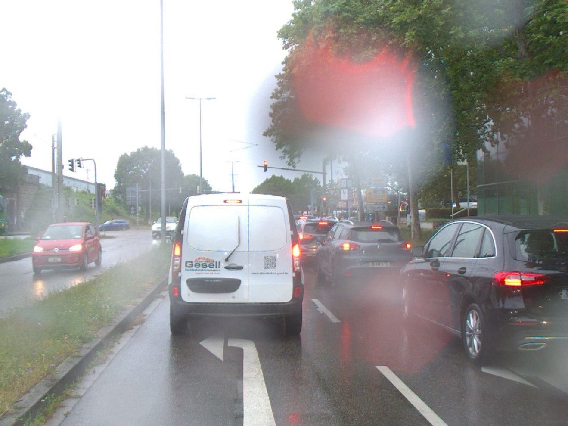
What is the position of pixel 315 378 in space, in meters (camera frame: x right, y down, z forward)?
(0.38, 1.93, 8.52)

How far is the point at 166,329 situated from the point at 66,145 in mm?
49439

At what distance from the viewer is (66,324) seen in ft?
26.2

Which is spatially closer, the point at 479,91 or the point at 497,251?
the point at 497,251

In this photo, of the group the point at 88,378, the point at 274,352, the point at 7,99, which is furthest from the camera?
the point at 7,99

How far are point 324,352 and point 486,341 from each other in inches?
73.4

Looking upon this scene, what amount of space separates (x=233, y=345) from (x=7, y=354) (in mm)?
2879

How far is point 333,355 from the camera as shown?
8145mm

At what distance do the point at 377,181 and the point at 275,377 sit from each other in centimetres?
3944

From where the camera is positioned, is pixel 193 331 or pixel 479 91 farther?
pixel 479 91

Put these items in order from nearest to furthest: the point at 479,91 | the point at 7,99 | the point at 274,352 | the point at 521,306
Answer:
the point at 521,306 < the point at 274,352 < the point at 479,91 < the point at 7,99

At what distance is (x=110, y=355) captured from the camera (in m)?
7.65

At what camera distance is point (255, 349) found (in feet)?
27.8

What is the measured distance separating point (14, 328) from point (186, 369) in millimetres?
2099

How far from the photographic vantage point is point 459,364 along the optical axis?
7360mm

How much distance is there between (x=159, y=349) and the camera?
8.20m

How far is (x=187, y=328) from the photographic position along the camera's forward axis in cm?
859

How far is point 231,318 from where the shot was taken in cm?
857

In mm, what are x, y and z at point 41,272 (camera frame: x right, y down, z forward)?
(-7593, 1763, 21487)

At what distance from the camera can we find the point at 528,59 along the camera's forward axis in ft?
72.0

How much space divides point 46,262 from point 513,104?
595 inches

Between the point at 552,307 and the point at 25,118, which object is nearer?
the point at 552,307

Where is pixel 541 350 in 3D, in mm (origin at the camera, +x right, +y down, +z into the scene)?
(2488, 1272, 6850)
